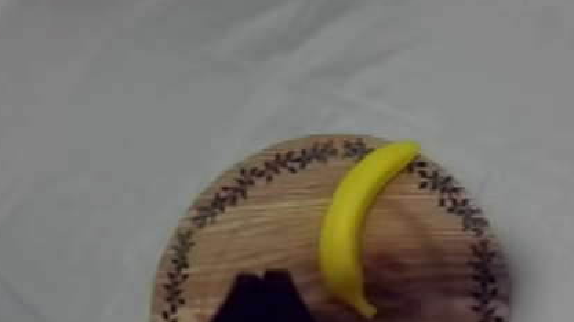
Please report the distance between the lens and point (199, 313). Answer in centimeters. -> roughly 45.4 cm
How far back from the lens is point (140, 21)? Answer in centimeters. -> roughly 63.3 cm
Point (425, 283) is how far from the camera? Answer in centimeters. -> roughly 41.6 cm
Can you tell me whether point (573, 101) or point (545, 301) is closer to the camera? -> point (545, 301)
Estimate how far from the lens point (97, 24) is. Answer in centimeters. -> roughly 65.6 cm
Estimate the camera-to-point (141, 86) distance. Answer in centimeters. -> roughly 58.7 cm
